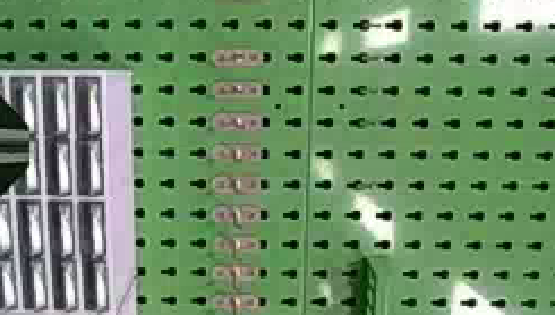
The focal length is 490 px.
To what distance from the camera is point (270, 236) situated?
80.4 cm

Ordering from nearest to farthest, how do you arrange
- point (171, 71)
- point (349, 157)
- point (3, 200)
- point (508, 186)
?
point (3, 200)
point (171, 71)
point (349, 157)
point (508, 186)

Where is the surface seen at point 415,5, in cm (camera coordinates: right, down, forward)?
(20.7, -23.1, 76.1)

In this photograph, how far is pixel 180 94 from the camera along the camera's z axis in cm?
75.1

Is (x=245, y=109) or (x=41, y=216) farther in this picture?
(x=245, y=109)

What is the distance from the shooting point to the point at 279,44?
0.752 m

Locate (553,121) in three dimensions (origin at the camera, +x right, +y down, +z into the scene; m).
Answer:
(0.430, -0.058, 0.814)

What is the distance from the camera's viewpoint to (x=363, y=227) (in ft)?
2.675

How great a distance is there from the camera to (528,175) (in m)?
0.824

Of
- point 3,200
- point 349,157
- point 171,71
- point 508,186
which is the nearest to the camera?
point 3,200

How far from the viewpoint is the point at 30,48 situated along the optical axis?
0.717m

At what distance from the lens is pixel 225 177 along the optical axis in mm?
781

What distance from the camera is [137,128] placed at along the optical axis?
0.754m

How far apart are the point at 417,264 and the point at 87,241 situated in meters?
0.526

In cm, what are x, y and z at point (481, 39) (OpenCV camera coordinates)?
(30.9, -18.1, 77.9)

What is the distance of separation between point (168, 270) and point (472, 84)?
1.877 ft

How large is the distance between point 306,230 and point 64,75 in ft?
1.451

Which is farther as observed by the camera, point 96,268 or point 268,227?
point 268,227

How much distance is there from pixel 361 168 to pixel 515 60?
0.294 meters

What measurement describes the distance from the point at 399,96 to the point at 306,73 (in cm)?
14.9

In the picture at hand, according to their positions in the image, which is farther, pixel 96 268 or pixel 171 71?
pixel 171 71

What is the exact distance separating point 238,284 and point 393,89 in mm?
403

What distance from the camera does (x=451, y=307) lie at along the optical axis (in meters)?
0.852
